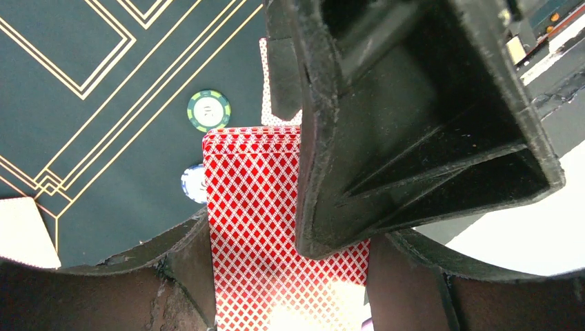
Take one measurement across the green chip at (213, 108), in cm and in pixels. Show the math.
Actual size ≈ 4.1 cm
Edge pixels: (188, 116), (229, 104)
Apparent size = sqrt((229 - 188)^2 + (116 - 104)^2) = 43 px
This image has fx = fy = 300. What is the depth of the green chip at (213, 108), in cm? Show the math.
Distance from the camera = focal length * actual size / apparent size = 300 * 4.1 / 43 = 28.6 cm
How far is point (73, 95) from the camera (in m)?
0.28
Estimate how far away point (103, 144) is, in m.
0.29
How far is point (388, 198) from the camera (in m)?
0.09
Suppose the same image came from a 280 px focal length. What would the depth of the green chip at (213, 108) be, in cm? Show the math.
Distance from the camera = focal length * actual size / apparent size = 280 * 4.1 / 43 = 26.7 cm
